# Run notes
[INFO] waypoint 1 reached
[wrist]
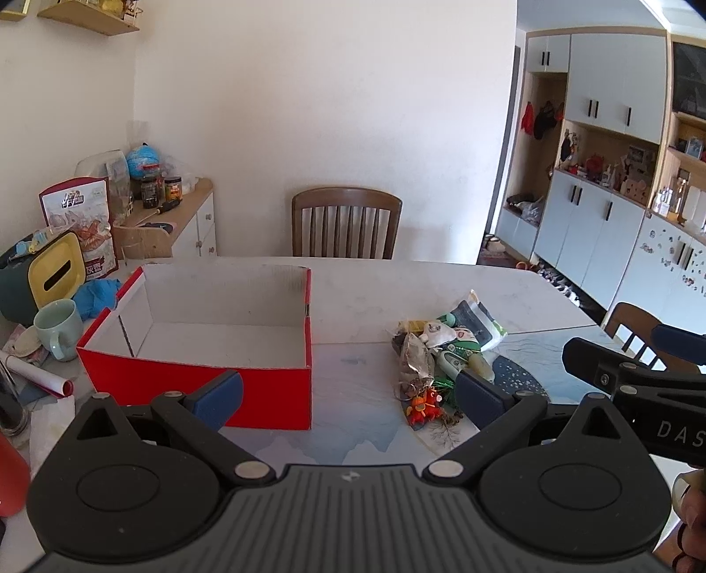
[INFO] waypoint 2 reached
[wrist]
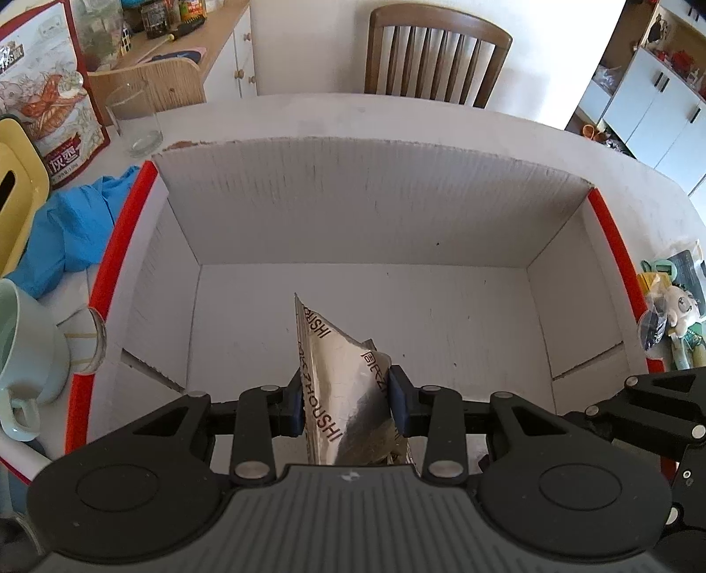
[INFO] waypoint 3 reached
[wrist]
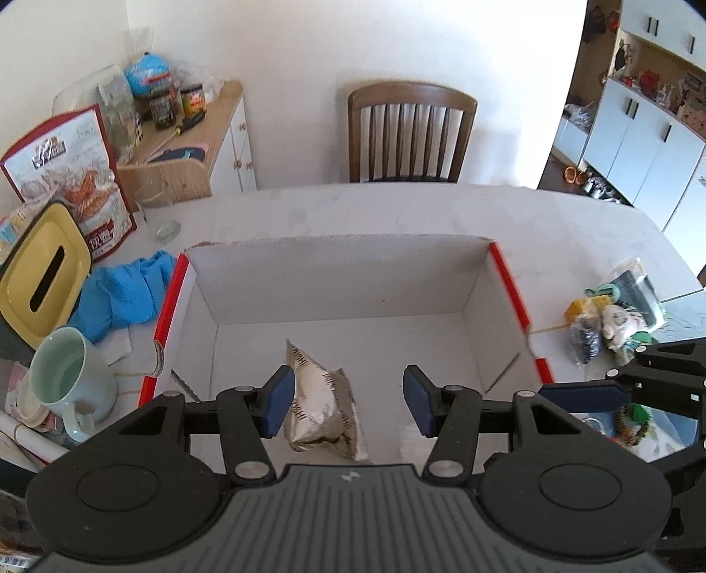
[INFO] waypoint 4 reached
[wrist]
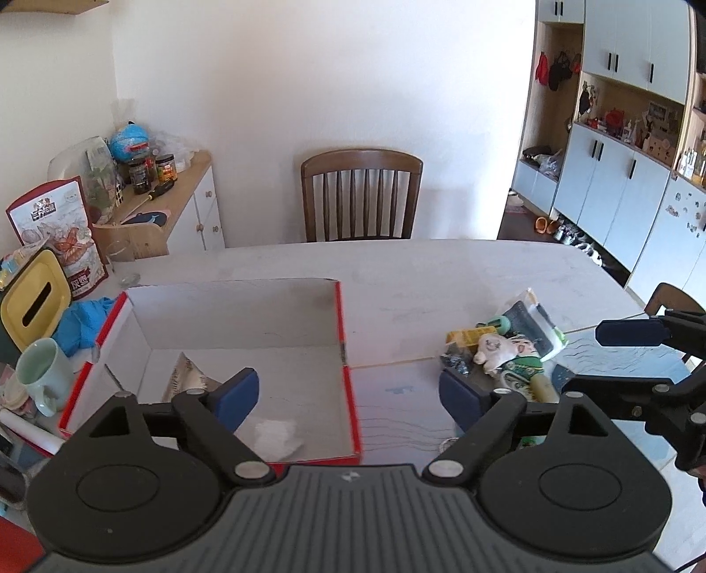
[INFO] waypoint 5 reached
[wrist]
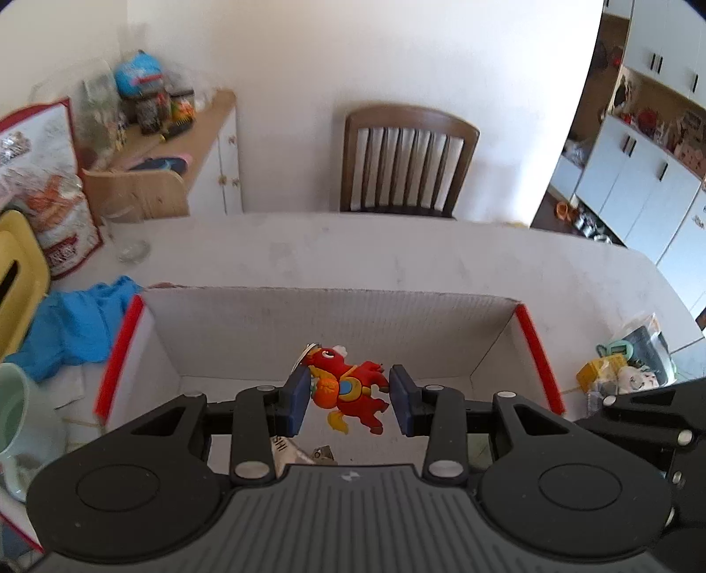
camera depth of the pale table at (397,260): 16.3 inches
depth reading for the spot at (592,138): 78.1 inches
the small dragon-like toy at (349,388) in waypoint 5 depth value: 5.7 inches
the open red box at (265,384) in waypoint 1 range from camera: 12.5 inches
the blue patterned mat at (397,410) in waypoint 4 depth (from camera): 14.5 inches
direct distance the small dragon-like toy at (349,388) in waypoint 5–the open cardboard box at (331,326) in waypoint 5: 3.7 inches
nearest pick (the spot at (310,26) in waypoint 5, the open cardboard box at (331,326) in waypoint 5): The open cardboard box at (331,326) in waypoint 5
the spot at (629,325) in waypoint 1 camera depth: 27.1 inches
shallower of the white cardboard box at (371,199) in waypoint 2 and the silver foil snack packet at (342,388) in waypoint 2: The silver foil snack packet
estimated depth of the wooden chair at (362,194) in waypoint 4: 48.5 inches
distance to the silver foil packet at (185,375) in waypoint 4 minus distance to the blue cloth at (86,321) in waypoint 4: -2.8 inches
